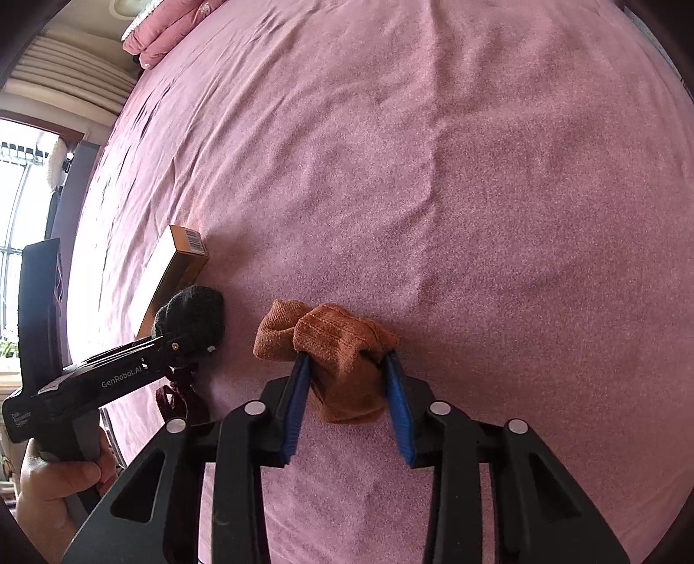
point-to-point distance the box located at (x=182, y=269)–the maroon sock located at (x=174, y=395) ... 0.110 metres.
the orange sock located at (x=338, y=347)/the gray sock located at (x=195, y=308) closer to camera ... The orange sock.
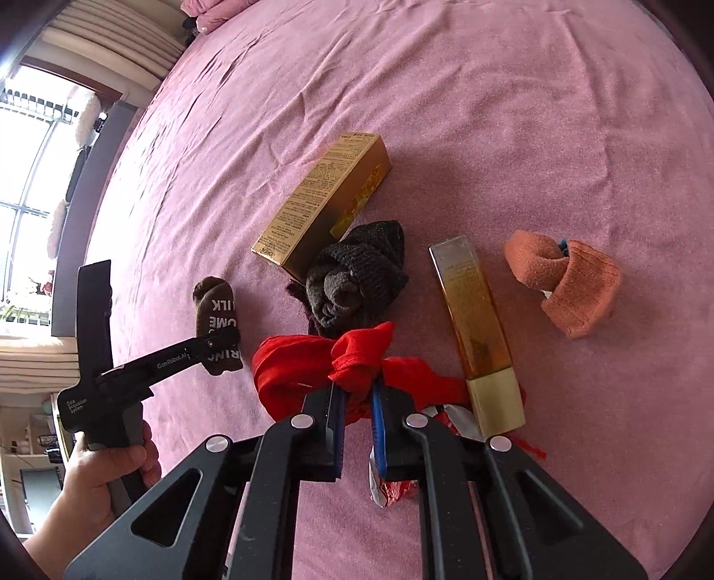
point-to-point distance the gold bottle located at (x=478, y=321)–the orange sock located at (x=567, y=277) ... 0.057 metres.
the red cloth located at (x=295, y=366)/the crumpled red-and-silver wrapper located at (x=393, y=486) closer to camera ... The red cloth.
